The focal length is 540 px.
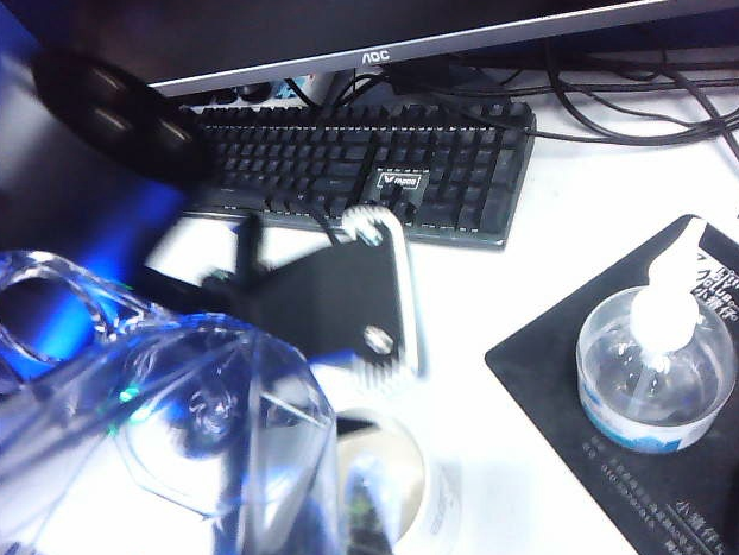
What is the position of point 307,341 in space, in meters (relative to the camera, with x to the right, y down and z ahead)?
(-0.023, 0.024, 0.202)

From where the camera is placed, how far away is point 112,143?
0.15 m

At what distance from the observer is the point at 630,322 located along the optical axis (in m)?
0.30

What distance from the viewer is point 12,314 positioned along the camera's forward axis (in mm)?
163

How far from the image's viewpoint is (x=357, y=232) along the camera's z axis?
0.22 meters

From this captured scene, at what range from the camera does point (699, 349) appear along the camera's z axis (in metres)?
0.29

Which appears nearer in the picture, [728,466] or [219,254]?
[728,466]

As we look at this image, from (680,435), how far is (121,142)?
329mm

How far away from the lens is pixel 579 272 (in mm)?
442

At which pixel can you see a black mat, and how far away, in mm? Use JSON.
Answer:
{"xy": [658, 490], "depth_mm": 346}

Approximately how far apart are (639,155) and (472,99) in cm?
15.9

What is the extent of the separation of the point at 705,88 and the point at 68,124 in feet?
1.77

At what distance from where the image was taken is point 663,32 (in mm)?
520

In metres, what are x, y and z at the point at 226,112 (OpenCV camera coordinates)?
(-0.171, -0.197, 0.650)

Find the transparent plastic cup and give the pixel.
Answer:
(196,418)

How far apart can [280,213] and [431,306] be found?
0.619 ft

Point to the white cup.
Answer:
(403, 490)

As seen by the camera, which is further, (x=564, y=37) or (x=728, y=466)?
(x=564, y=37)

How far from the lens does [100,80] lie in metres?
0.17
